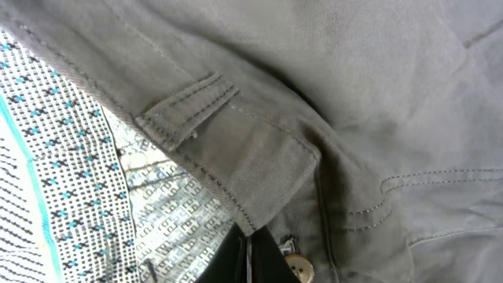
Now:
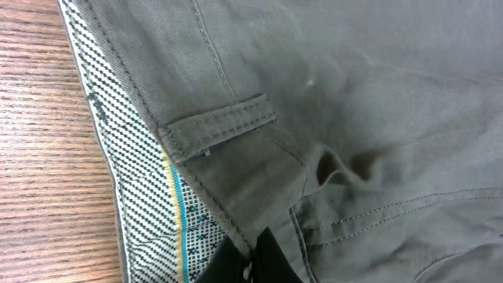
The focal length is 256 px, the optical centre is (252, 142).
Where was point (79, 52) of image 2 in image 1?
out of view
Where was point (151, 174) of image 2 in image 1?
out of view
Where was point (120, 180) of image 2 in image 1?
out of view
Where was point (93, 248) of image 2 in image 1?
out of view
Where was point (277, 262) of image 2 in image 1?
on the gripper
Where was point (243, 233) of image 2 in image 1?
on the gripper
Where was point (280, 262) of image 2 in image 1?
on the gripper
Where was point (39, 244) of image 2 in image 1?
out of view
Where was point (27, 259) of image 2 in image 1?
out of view
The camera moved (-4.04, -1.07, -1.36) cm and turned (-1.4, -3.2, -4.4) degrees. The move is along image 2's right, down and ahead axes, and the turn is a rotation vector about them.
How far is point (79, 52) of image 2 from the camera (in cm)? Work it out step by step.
Same point in image 1: out of view, so can't triangulate
Depth by eye ≈ 8.2 cm
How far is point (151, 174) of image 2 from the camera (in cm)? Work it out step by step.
Same point in image 1: out of view, so can't triangulate
Depth by eye ≈ 9.2 cm
